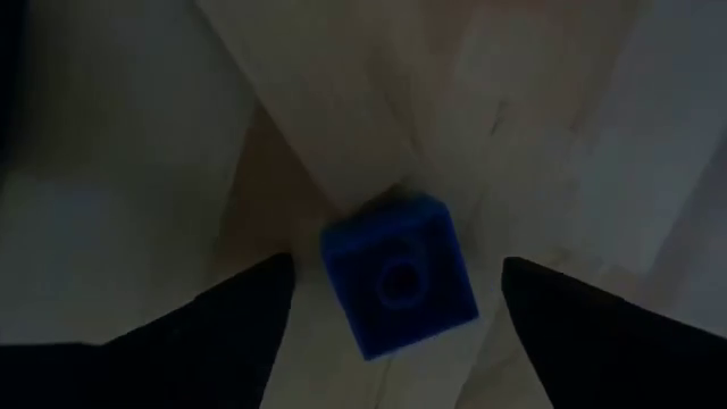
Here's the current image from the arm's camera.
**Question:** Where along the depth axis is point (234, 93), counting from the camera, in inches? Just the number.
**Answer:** 4

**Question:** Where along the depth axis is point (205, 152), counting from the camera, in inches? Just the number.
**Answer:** 4

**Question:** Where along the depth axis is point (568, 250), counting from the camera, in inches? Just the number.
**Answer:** 5

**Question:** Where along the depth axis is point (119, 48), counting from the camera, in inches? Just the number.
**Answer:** 4

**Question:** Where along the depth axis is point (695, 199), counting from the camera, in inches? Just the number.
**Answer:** 5

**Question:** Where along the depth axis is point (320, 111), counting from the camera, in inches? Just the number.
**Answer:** 4

